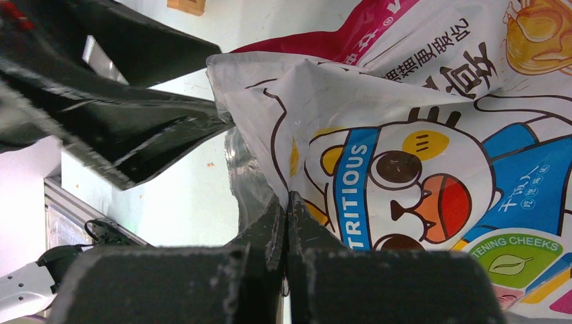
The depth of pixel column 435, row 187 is 0.157 m.
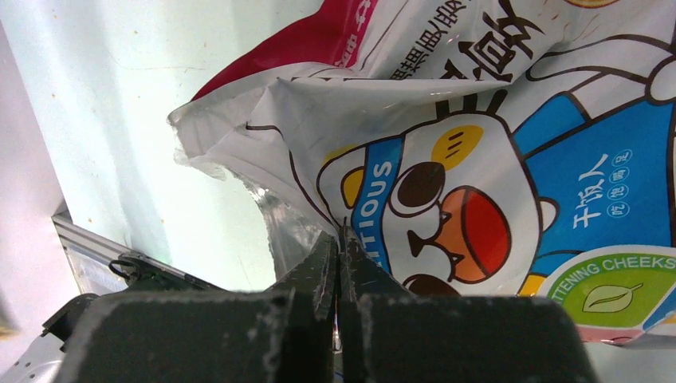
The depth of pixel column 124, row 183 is 0.520 m.
